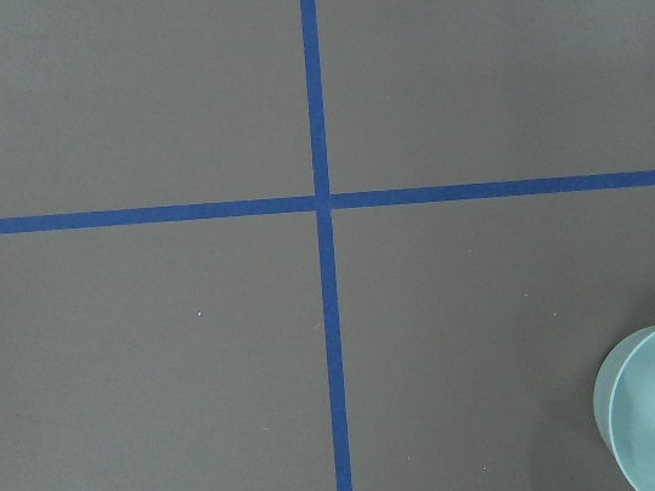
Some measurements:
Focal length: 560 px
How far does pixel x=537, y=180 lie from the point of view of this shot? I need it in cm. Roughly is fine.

About 38 cm

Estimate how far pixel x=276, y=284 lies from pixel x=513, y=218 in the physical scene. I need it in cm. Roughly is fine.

About 17 cm

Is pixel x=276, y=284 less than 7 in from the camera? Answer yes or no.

No

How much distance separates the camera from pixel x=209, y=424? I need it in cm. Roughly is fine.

About 38 cm

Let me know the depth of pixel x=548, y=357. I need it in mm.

About 378 mm

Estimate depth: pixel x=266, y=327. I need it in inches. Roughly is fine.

About 15 in

